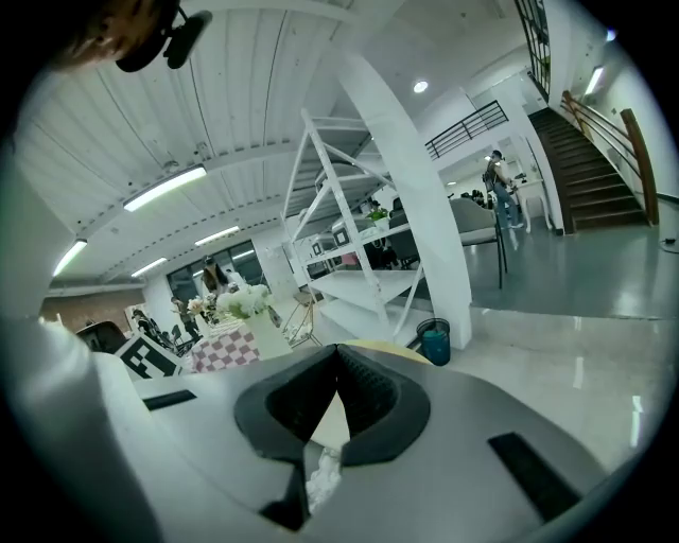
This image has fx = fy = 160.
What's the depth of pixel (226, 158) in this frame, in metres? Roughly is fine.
around 1.69 m
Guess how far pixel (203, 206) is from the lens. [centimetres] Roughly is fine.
around 255 cm
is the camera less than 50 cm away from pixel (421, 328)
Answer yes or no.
no
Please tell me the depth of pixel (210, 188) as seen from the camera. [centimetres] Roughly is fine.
around 220 cm
